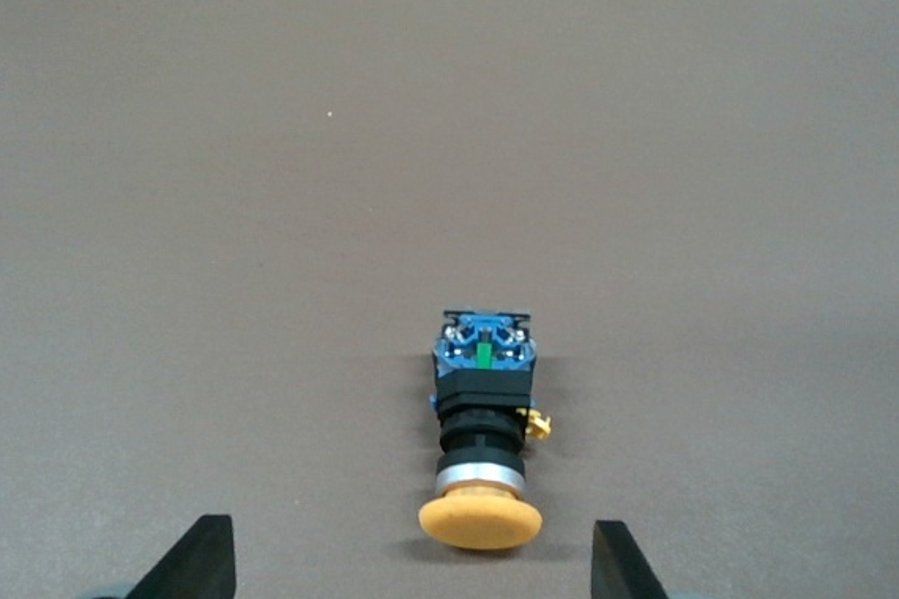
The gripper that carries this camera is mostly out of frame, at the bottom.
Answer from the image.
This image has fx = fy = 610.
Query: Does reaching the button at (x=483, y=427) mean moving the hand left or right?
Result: Confirmed: right.
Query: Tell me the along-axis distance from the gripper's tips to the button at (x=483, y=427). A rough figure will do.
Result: Close to 0.04 metres.
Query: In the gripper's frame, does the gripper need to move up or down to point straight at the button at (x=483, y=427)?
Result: Move up.
